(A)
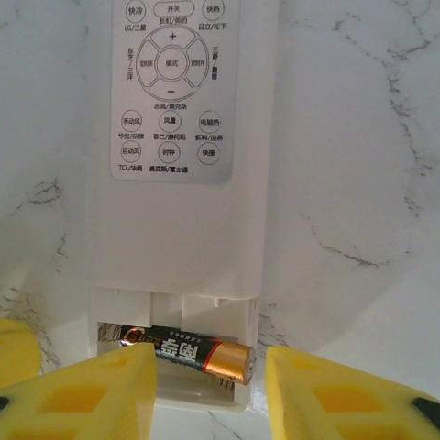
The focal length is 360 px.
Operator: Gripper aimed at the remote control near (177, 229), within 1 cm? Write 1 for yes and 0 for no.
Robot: 0
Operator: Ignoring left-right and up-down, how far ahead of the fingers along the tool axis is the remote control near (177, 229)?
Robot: The remote control near (177, 229) is 2.3 cm ahead.
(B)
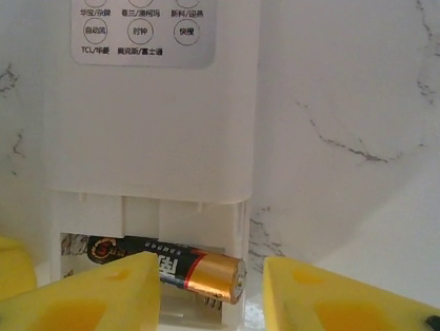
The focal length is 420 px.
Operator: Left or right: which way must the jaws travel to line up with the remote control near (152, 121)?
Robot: Should be left.
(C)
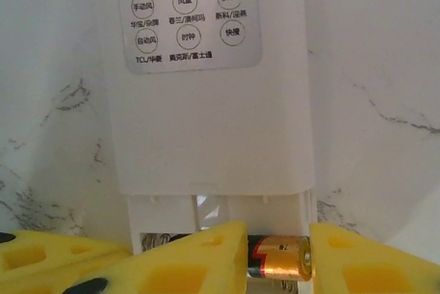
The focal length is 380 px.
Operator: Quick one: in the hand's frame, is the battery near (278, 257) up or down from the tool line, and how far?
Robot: Roughly 0.3 cm down.
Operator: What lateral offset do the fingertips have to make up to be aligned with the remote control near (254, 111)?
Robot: It's 0.5 cm left.
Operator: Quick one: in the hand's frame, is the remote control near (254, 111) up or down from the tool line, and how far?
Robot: Should be 3.0 cm up.
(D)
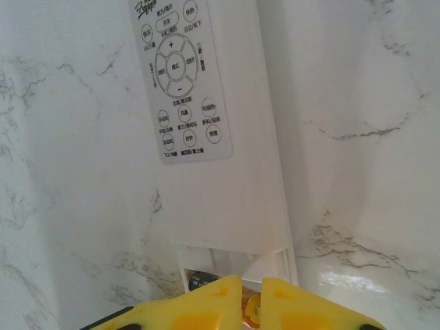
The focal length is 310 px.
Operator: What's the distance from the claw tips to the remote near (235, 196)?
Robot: Approximately 3.0 cm.
